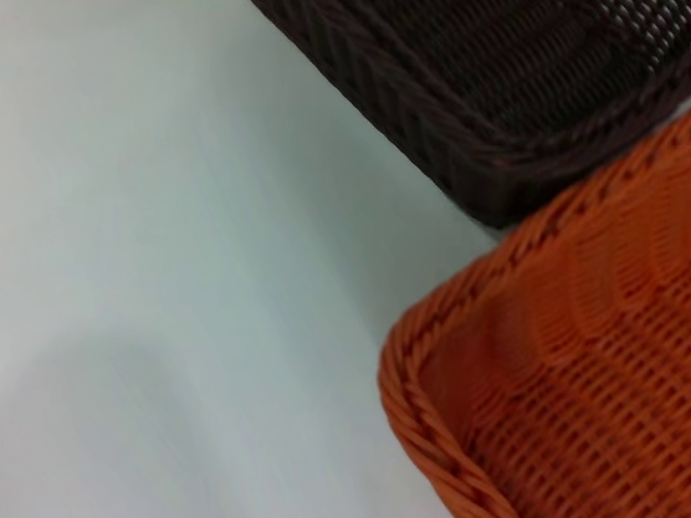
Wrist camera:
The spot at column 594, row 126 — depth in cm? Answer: 29.8
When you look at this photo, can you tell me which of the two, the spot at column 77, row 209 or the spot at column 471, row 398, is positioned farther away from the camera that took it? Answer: spot at column 77, row 209
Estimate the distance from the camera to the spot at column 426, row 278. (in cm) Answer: 36.4
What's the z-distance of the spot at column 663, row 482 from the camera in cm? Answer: 29.5
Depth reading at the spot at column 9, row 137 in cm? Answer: 40.3
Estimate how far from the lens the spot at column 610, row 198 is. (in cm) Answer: 27.1
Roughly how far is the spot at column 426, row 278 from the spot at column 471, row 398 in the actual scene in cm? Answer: 7.8
